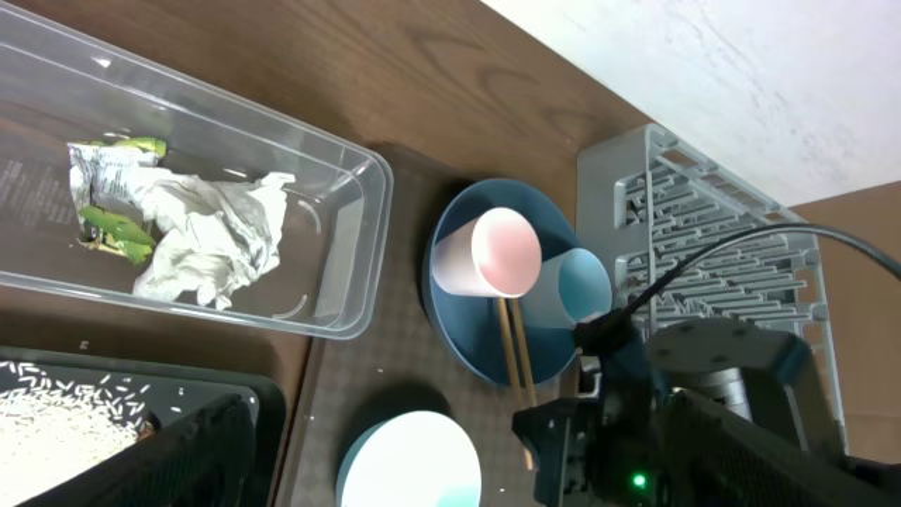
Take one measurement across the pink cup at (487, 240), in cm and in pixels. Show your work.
True size ~ 7.3 cm
Edges: (485, 296), (489, 210)
Size in the image = sqrt((489 - 485)**2 + (296 - 210)**2) = 86 px
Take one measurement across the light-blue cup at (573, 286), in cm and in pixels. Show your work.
True size ~ 8.8 cm
Edges: (523, 308), (606, 273)
Size in the image = sqrt((606 - 523)**2 + (308 - 273)**2) = 90 px
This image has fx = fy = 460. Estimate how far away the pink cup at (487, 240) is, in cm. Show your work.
Distance = focal length * true size / size in the image = 460 * 7.3 / 86 = 39.0 cm
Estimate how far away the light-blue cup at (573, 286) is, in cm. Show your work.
Distance = focal length * true size / size in the image = 460 * 8.8 / 90 = 45.0 cm
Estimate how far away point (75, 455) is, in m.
0.275
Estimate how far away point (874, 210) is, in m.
0.810
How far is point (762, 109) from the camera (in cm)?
67.5
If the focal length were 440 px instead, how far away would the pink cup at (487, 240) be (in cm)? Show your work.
Distance = focal length * true size / size in the image = 440 * 7.3 / 86 = 37.3 cm
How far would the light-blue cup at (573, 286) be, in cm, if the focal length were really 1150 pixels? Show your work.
Distance = focal length * true size / size in the image = 1150 * 8.8 / 90 = 112.4 cm
